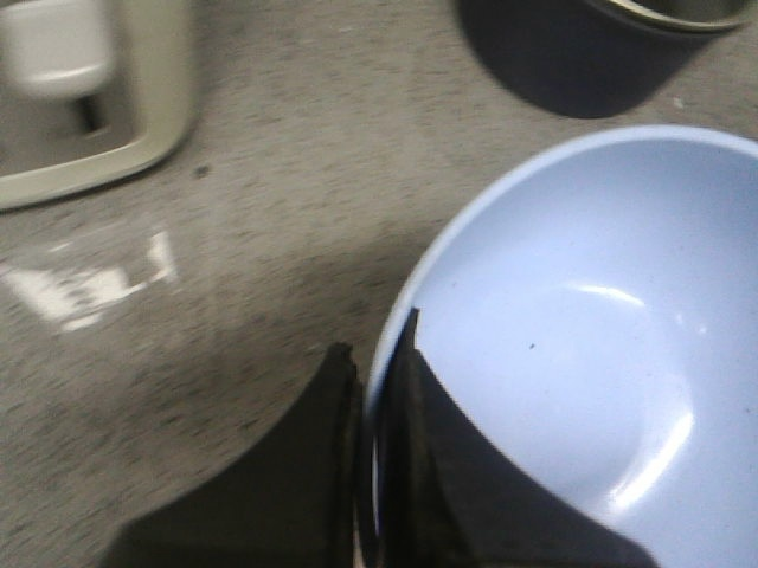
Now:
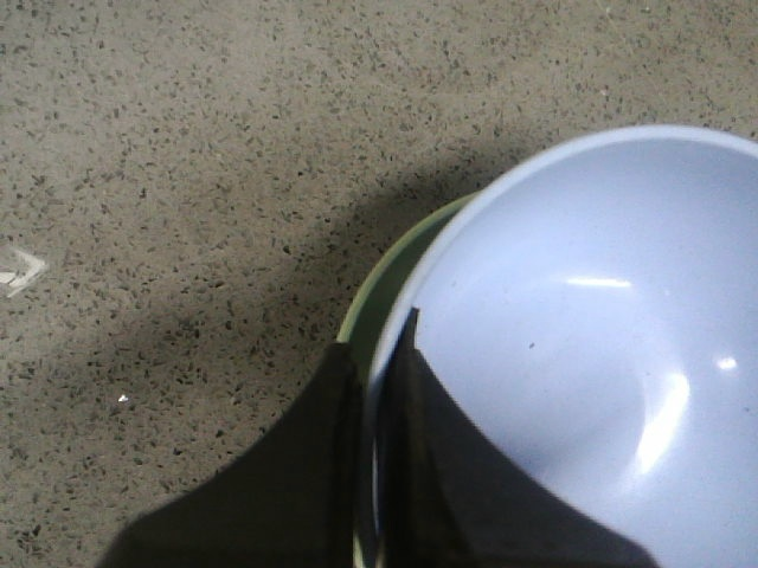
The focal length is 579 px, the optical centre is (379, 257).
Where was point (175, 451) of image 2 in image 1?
hidden
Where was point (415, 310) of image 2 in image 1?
moved
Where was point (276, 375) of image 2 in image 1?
hidden
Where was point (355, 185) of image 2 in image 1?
hidden
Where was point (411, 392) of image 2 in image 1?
on the gripper
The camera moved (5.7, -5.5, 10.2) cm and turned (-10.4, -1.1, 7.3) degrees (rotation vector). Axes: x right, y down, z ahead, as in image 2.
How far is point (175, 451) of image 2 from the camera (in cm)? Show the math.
In image 1: hidden, so can't triangulate
Depth ~ 18.7 cm
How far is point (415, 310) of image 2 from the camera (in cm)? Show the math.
In image 1: it moved, so can't triangulate
Depth ~ 12.1 cm
